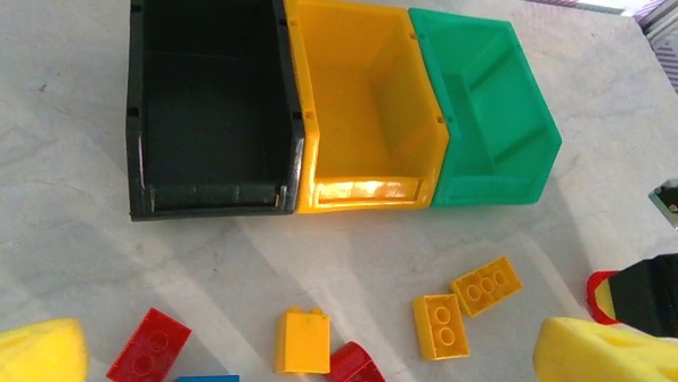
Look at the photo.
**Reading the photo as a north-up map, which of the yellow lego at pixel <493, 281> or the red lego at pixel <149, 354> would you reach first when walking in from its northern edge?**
the yellow lego

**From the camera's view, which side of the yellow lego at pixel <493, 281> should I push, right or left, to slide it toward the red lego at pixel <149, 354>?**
right

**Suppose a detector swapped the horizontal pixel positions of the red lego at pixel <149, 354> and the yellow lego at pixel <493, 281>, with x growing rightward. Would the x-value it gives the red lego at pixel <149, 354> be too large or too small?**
too large

